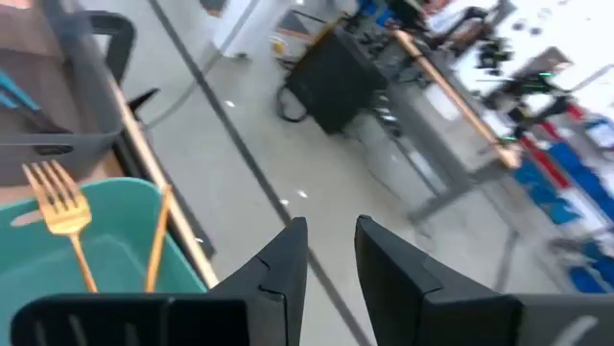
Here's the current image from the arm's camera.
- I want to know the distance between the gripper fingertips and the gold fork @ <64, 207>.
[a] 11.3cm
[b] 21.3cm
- b
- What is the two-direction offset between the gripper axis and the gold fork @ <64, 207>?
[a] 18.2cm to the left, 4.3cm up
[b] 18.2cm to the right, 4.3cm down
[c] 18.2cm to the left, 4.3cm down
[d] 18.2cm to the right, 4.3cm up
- c
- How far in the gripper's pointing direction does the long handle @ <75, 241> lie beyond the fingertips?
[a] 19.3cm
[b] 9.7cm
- b
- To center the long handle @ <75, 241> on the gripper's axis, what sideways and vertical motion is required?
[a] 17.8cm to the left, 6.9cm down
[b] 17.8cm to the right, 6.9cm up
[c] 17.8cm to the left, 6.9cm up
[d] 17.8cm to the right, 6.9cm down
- a
